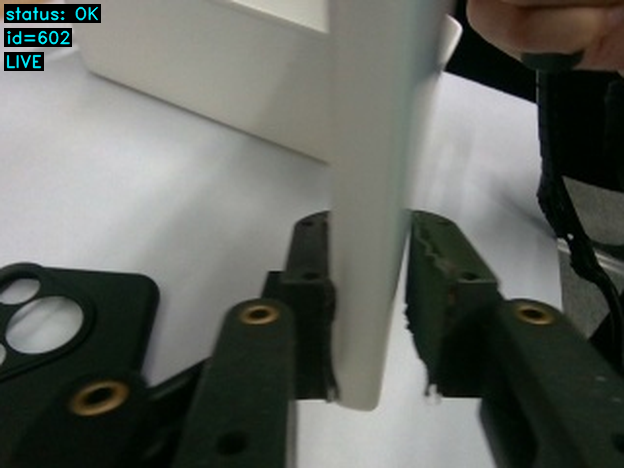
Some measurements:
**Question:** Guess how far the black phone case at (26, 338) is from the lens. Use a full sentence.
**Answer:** In camera coordinates, the black phone case at (26, 338) has a depth of 186 mm.

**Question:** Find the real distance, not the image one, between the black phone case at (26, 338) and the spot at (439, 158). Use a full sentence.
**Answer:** As the crow flies, the black phone case at (26, 338) to the spot at (439, 158) is 299 mm.

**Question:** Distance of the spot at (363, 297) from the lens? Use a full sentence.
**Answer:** The spot at (363, 297) sits 77 mm from the camera.

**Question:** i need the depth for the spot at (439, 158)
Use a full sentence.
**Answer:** The range from the camera to the spot at (439, 158) is 345 mm.

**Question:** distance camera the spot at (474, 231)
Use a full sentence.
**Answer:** In this image, the depth of the spot at (474, 231) is roughly 291 mm.

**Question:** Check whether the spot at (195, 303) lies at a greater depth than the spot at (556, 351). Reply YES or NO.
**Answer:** YES

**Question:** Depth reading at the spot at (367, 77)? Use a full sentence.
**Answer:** From the viewpoint of this photo, the spot at (367, 77) is 60 mm away.

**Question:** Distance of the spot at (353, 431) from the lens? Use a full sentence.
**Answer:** The spot at (353, 431) has a depth from the camera of 186 mm.

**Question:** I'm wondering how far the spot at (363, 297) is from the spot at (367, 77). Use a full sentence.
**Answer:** The vector from the spot at (367, 77) to the spot at (363, 297) has a length of 38 mm.

